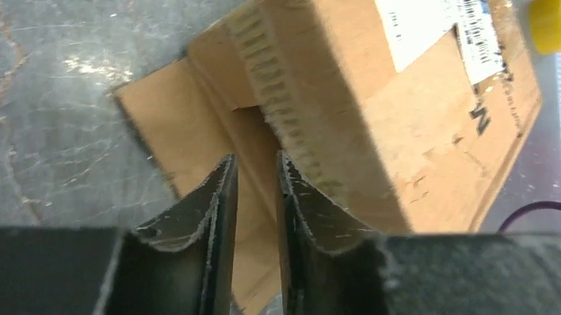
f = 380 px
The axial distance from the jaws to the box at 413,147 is 2.0cm.
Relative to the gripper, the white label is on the right.
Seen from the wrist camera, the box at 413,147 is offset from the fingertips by 7.4cm right.
